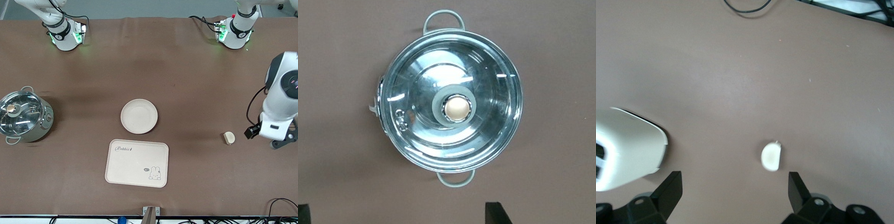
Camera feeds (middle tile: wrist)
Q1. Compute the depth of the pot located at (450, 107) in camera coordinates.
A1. 0.445 m

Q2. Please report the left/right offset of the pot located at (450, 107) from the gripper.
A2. right: 0.063 m

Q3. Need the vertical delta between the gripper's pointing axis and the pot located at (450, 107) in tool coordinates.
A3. up: 0.017 m

